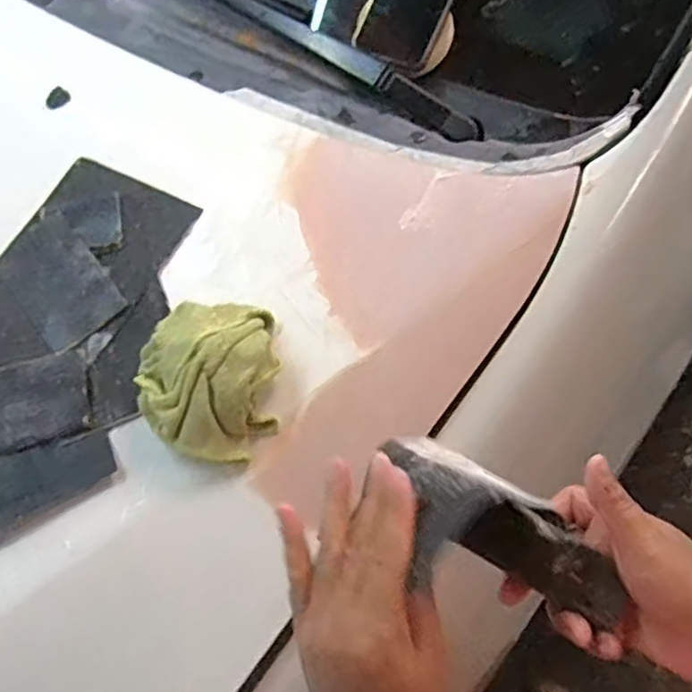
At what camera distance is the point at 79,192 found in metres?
0.63

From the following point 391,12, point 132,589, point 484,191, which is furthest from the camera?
point 391,12

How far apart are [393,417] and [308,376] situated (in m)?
0.08

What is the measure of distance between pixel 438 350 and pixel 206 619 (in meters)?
0.27

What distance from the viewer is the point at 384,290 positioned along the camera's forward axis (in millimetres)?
565

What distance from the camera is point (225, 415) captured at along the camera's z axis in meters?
0.50

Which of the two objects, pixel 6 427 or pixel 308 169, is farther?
pixel 308 169

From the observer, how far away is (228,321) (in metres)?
0.53

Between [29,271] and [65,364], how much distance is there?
9.8cm

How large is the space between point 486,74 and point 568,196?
186 millimetres

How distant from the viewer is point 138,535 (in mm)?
519

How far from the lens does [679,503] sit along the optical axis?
1.74 meters

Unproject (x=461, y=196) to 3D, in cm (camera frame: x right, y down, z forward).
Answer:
(10.0, -13.0, 57.9)

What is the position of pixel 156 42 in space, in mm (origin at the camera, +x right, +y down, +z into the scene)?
(-200, -322, 730)

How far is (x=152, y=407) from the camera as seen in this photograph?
0.51 meters

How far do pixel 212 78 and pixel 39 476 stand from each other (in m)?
0.41

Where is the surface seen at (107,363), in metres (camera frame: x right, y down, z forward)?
(-0.193, 0.014, 0.565)

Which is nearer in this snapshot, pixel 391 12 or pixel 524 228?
pixel 524 228

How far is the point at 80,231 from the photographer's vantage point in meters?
0.61

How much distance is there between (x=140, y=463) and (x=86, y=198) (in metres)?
0.26

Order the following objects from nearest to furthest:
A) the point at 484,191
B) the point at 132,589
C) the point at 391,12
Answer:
the point at 132,589, the point at 484,191, the point at 391,12

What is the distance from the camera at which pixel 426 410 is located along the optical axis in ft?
1.72
